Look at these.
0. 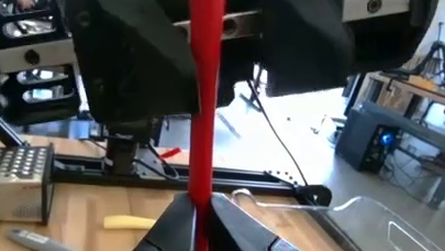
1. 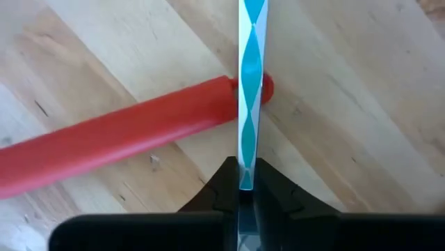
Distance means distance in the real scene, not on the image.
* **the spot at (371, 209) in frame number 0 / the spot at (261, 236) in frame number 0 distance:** 0.56 meters
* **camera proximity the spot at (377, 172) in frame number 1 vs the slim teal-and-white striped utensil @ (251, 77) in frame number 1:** The slim teal-and-white striped utensil @ (251, 77) in frame number 1
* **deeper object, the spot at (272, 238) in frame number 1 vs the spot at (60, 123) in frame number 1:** The spot at (60, 123) in frame number 1
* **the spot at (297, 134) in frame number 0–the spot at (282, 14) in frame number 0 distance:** 4.27 meters
